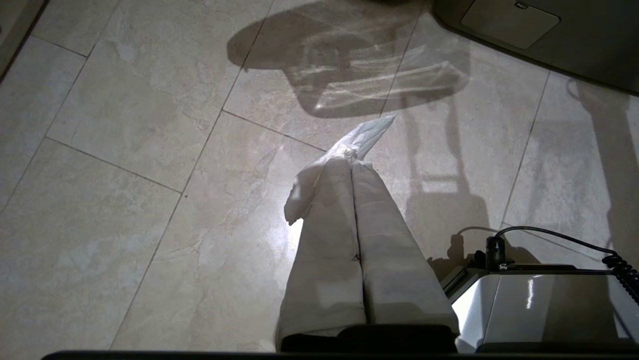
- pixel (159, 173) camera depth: 75.5 cm
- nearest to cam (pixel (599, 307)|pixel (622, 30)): pixel (599, 307)
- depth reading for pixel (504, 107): 78.3 cm
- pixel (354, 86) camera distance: 78.5 cm
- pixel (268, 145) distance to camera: 76.6 cm
